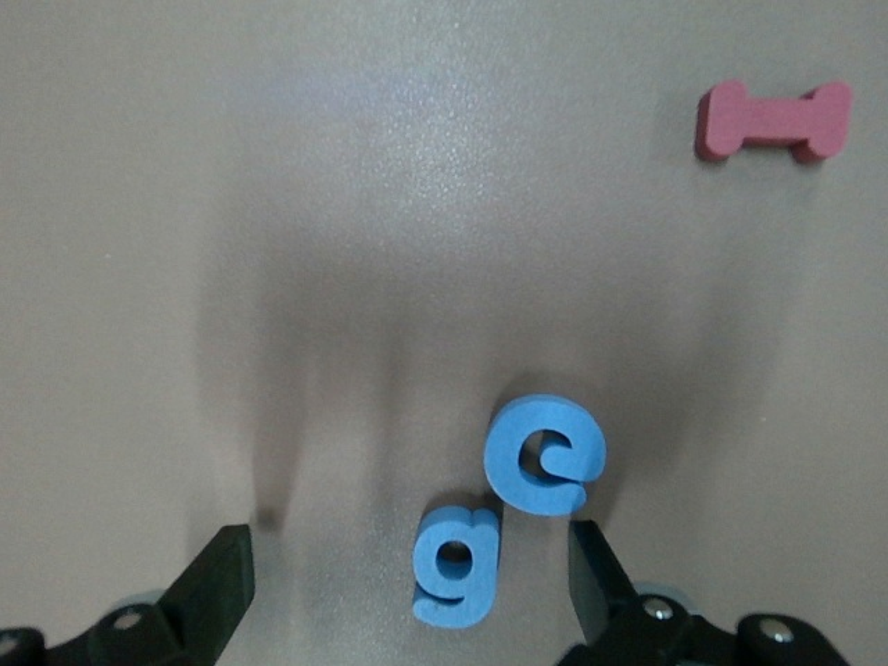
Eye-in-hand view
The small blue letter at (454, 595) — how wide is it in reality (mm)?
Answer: 23
